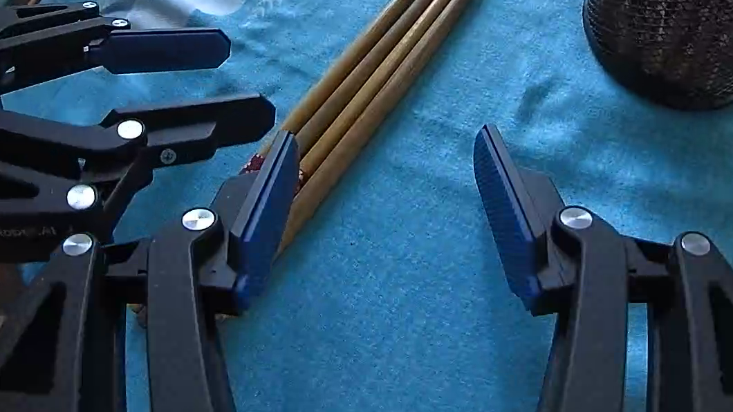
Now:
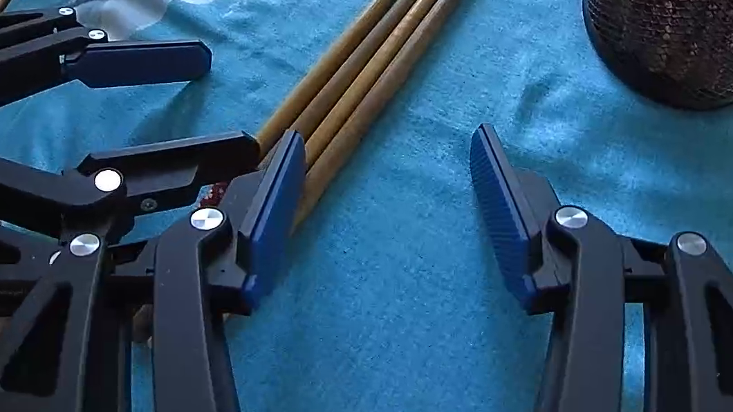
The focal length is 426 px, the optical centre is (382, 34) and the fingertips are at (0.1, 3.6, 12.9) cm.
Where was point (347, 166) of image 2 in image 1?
[353, 164]
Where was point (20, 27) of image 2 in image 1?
[45, 16]
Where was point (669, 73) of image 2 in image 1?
[665, 74]
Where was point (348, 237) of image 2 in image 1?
[354, 229]
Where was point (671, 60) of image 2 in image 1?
[666, 61]
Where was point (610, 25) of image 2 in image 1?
[607, 30]
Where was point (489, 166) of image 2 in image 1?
[491, 163]
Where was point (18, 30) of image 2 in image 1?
[43, 18]
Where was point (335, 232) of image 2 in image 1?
[341, 225]
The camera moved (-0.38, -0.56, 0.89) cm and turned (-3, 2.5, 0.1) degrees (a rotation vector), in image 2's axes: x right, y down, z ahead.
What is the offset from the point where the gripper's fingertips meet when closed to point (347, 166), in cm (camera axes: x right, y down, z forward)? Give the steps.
Same point in image 1: (353, 164)
Lens distortion: small
Corrected for the turn = (353, 164) rotated by (3, -2.5, -0.1) degrees = (335, 140)
Parallax in y = 140 - 166 = -26 px
Pixels from centre = 140 - 34 = 106 px
Depth = (focal length × move down - pixels from centre × move ahead) / parallax = (426 × (-0.56) - 106 × 0.89) / (-26) = (-238.56 - 94.34) / (-26) = -332.9 / (-26) = 12.8 cm
Right of the camera = (x - centre x) × depth / focal length = (347 - 382) × 12.8 / 426 = -1.1 cm
Down from the camera = (y - centre y) × depth / focal length = (166 - 34) × 12.8 / 426 = 4.0 cm
From the fingertips = (right, down, depth) - fingertips = (-1.1, 4.0, 12.8) - (0.1, 3.6, 12.9) = (-1.2, 0.4, -0.1) cm
Between the fingers? yes
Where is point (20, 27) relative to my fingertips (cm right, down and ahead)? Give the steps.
Same point in image 1: (45, 16)
Lens distortion: too large to triangulate
Estimated depth ≈ 12.4 cm
Right of the camera ≈ -14.5 cm
Down from the camera ≈ -0.3 cm
From the fingertips = (right, down, depth) - fingertips = (-14.5, -0.3, 12.4) - (0.1, 3.6, 12.9) = (-14.6, -3.9, -0.5) cm
Between the fingers? no
